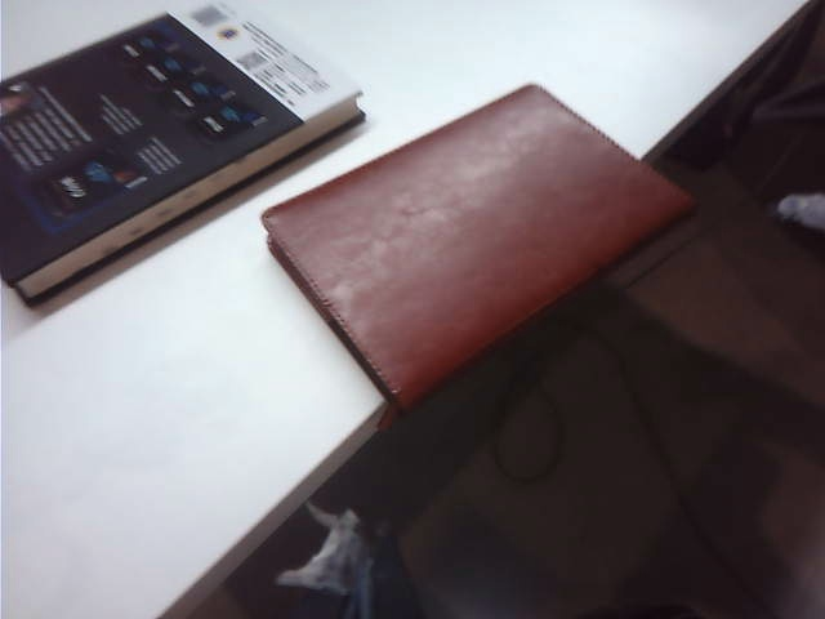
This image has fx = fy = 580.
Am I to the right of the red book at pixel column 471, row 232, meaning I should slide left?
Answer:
no
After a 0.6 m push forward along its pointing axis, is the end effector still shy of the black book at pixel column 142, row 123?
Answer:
no
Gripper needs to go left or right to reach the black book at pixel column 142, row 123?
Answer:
From the hand's current position, the black book at pixel column 142, row 123 is to the left.
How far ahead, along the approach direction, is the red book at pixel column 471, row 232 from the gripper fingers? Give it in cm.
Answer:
Looking down the gripper's axis, the fingertips are behind the red book at pixel column 471, row 232 by 24.9 cm.
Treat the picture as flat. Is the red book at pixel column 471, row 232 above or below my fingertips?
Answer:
In the picture, the red book at pixel column 471, row 232 is above the fingertips.
